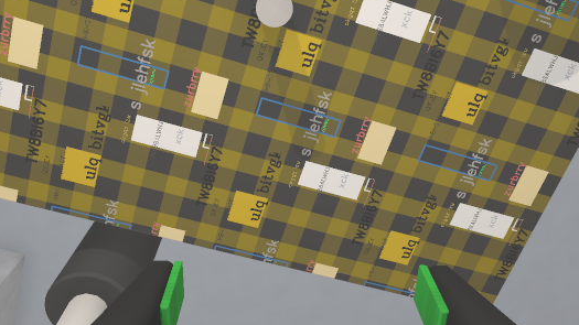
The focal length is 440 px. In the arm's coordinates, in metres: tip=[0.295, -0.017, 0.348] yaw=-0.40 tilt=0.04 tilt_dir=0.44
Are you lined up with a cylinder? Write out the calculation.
Cylinder: at (274, 7)
Where the gripper would land: (273, 53)
Offset right in the picture ≈ -0.001 m
Offset up in the picture ≈ 0.046 m
Picture right, in the arm's axes = (cos(yaw), sin(yaw)) = (cos(-0.40), sin(-0.40)) = (0.921, -0.389)
Picture up, in the arm's axes = (-sin(yaw), cos(yaw)) = (0.389, 0.921)
Move = offset right × picture right + offset up × picture up = -0.001 × (0.921, -0.389) + 0.046 × (0.389, 0.921) = (0.017, 0.043) m
Goal = tip + move = (0.295, -0.017) + (0.017, 0.043) = (0.312, 0.026) m
Length of the move = √(0.017² + 0.043²) = 0.046 m
Lined up (within 0.02 m)? 0.046 ≥ 0.02, so no
